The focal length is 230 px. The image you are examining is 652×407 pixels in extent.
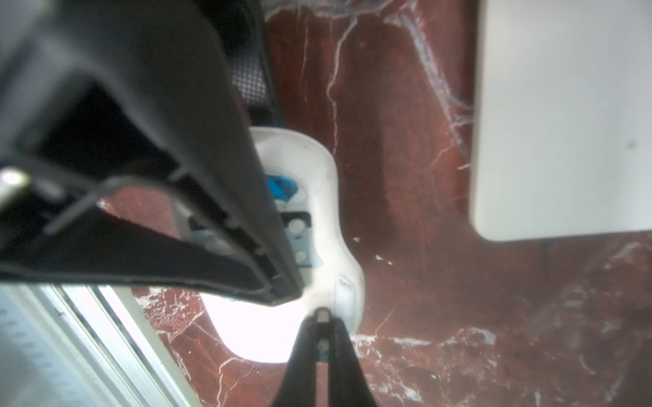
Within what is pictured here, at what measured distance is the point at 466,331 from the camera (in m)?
0.13

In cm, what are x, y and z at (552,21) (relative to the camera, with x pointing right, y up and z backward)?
(7.6, 5.5, -7.5)

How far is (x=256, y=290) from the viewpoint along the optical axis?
0.07m

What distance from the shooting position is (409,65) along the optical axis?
0.301ft

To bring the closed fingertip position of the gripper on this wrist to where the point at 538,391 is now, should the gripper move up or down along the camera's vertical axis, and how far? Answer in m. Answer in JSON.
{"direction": "down", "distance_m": 0.056}

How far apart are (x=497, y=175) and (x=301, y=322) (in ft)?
0.32

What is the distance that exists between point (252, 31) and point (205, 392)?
0.781 feet

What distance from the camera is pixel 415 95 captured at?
95 mm

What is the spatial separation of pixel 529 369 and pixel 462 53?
0.542 feet

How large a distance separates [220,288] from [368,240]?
75mm

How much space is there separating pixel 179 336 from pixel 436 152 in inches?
8.00

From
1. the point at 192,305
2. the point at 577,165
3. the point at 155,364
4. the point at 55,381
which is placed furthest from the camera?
the point at 55,381

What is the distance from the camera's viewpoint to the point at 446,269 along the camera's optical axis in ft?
0.39

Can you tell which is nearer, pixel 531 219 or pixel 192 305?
pixel 531 219

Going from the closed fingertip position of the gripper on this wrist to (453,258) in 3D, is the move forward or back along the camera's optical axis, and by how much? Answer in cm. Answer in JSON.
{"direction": "forward", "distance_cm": 2.2}

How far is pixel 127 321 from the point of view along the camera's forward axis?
0.17 metres

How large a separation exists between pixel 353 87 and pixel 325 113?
16 millimetres

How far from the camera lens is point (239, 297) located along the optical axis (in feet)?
0.25

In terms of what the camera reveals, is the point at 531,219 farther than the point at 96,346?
No

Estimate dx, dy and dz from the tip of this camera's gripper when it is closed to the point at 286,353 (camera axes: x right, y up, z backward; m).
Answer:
(-0.015, -0.010, -0.002)

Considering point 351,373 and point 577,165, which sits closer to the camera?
point 351,373

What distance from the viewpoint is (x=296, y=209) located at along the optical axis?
71 millimetres

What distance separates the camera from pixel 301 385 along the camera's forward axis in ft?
0.20

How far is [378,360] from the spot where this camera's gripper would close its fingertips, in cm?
7.8

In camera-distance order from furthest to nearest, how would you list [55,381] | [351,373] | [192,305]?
[55,381]
[192,305]
[351,373]

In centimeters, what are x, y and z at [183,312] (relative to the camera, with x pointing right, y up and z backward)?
(-9.5, -7.2, -15.9)

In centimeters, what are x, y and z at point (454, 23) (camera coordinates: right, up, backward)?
(5.0, 6.2, -8.5)
